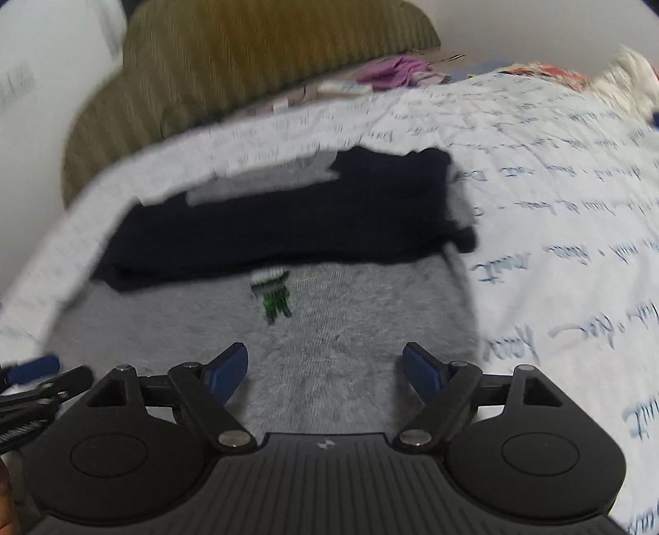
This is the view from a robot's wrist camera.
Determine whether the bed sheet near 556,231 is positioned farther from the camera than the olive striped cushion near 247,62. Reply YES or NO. NO.
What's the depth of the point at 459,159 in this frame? 30.5 cm from the camera.
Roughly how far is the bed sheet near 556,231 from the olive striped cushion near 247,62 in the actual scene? My estimate is 112.5 cm.
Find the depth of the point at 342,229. It's roughly 23.8 cm from the lens.
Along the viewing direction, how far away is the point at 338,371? Depth: 16.5 cm.
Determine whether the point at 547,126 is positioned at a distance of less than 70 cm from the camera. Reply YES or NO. YES.
